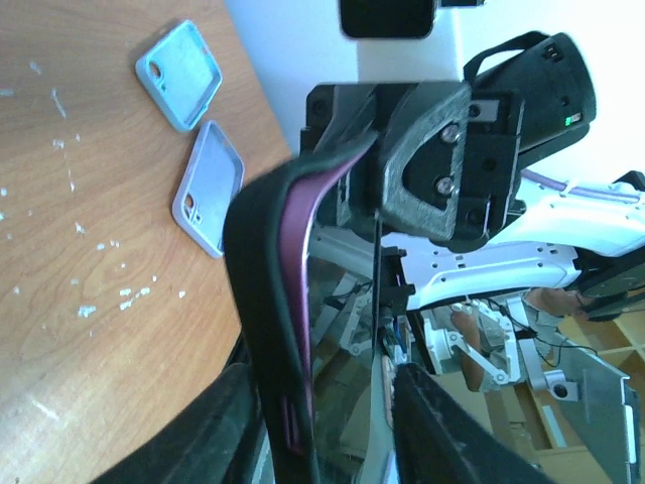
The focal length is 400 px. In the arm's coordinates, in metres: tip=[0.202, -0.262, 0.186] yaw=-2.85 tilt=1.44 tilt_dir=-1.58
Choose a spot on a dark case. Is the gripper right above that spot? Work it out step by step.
Dark case: pixel (264, 303)
Spot straight below the gripper: left of the picture
Error right in the picture ≈ -0.037 m (as if seen from straight overhead; perspective puts the point's pixel right of the landing spot)
Error up in the picture ≈ -0.002 m
Picture right, in the arm's axes = (cos(yaw), sin(yaw)) = (cos(-2.85), sin(-2.85)) = (-0.958, -0.287)
Picture up, in the arm's axes = (-sin(yaw), cos(yaw)) = (0.287, -0.958)
Move = error right × picture right + error up × picture up = -0.037 × (-0.958, -0.287) + (-0.002) × (0.287, -0.958) = (0.035, 0.013) m
New position = tip + move = (0.202, -0.262) + (0.035, 0.013) = (0.237, -0.249) m
Distance to move = √(0.035² + 0.013²) = 0.037 m
Lined up (within 0.02 m)? 0.037 ≥ 0.02, so no
